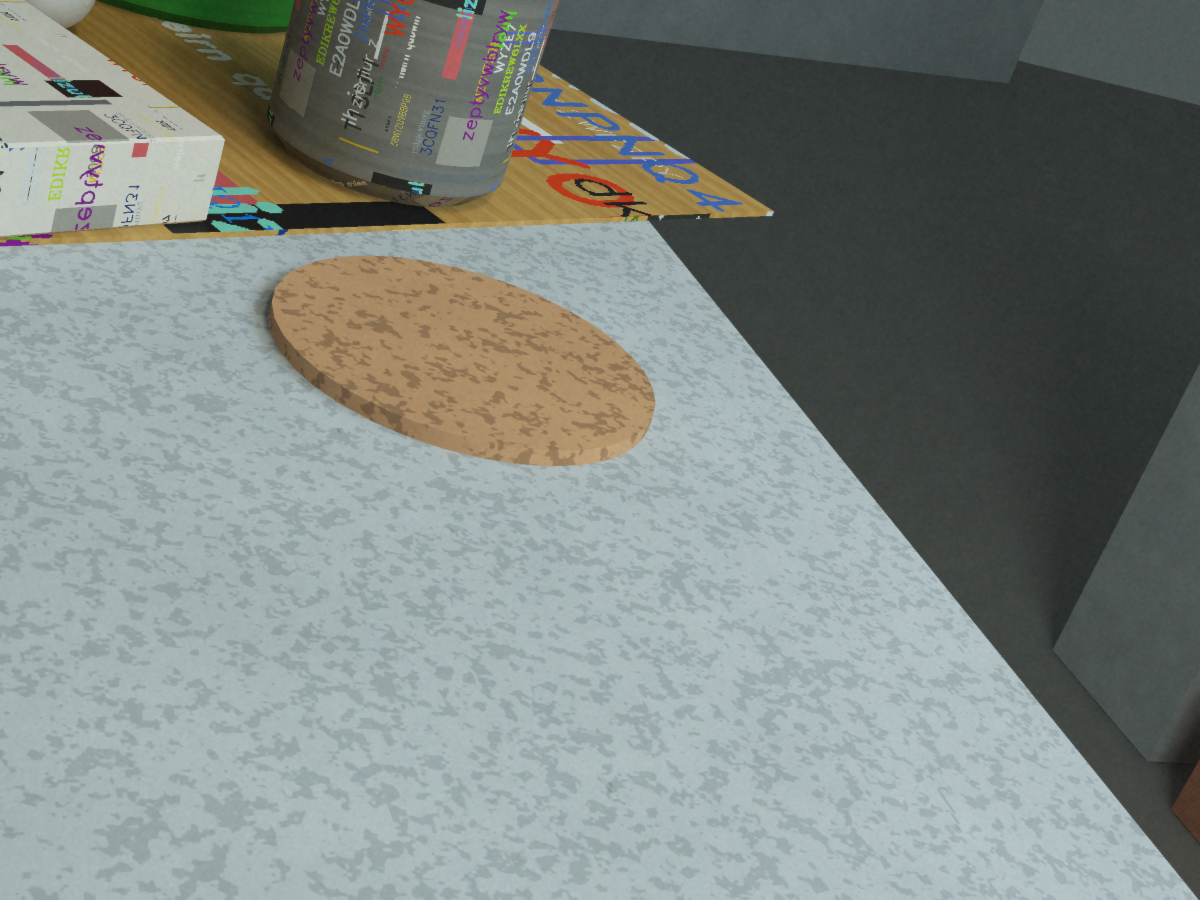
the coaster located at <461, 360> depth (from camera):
0.426 m
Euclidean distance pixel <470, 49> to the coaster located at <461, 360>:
0.104 m
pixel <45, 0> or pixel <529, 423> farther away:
pixel <45, 0>
